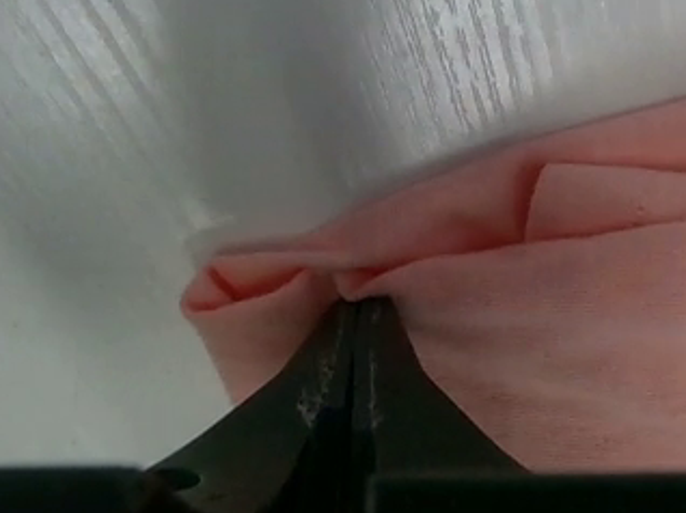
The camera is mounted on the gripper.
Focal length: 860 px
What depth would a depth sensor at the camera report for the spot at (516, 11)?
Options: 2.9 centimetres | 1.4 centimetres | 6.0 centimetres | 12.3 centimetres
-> 12.3 centimetres
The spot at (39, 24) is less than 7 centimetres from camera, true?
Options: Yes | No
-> No
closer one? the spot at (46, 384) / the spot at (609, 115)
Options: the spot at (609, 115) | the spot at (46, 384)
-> the spot at (609, 115)
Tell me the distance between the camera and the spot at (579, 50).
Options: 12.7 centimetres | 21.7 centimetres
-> 12.7 centimetres
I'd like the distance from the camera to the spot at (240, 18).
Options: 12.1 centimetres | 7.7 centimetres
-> 12.1 centimetres
